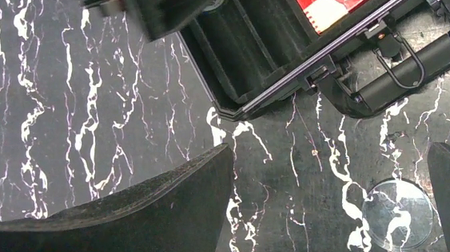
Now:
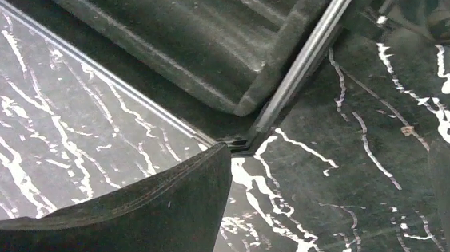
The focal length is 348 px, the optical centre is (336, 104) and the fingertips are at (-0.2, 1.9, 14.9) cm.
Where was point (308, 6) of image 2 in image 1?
[288, 68]
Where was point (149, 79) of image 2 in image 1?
[206, 70]
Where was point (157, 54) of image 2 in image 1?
[216, 60]
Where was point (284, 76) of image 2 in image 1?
[263, 92]
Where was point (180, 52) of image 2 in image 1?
[226, 63]
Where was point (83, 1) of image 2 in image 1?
[198, 25]
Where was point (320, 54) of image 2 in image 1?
[284, 92]
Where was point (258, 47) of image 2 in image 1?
[261, 77]
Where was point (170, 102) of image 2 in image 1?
[210, 84]
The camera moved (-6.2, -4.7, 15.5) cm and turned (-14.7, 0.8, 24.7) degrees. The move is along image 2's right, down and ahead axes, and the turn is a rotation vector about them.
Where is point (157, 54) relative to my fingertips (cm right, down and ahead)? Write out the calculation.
In image 1: (216, 60)
Lens distortion: small
With the camera's turn undone = (216, 60) rotated by (14.7, -0.8, -24.7) degrees = (177, 27)
Disparity in y = 27 − 54 = -27 px
Pixels from centre = 27 − 104 = -77 px
Depth = (focal length × move down − pixels from centre × move ahead) / disparity = (348 × (-4.7) − (-77) × 15.5) / (-27) = (-1635.6 − (-1193.5)) / (-27) = -442.1 / (-27) = 16.4 cm
Right of the camera = (x − centre x) × depth / focal length = (157 − 336) × 16.4 / 348 = -8.4 cm
Down from the camera = (y − centre y) × depth / focal length = (54 − 104) × 16.4 / 348 = -2.4 cm
From the fingertips = (right, down, depth) − fingertips = (-8.4, -2.4, 16.4) − (-0.2, 1.9, 14.9) = (-8.2, -4.3, 1.5) cm
Between the fingers? no
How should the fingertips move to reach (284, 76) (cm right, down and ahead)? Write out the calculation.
In image 1: (263, 92)
Lens distortion: small
With the camera's turn undone = (263, 92) rotated by (14.7, -0.8, -24.7) degrees = (238, 37)
Disparity in x = 238 − 284 = -46 px
Pixels from centre = 238 − 336 = -98 px
Depth = (focal length × move right − pixels from centre × move ahead) / disparity = (348 × (-6.2) − (-98) × 15.5) / (-46) = (-2157.6 − (-1519)) / (-46) = -638.6 / (-46) = 13.9 cm
Right of the camera = (x − centre x) × depth / focal length = (284 − 336) × 13.9 / 348 = -2.1 cm
Down from the camera = (y − centre y) × depth / focal length = (76 − 104) × 13.9 / 348 = -1.1 cm
From the fingertips = (right, down, depth) − fingertips = (-2.1, -1.1, 13.9) − (-0.2, 1.9, 14.9) = (-1.9, -3.0, -1.0) cm
Between the fingers? no
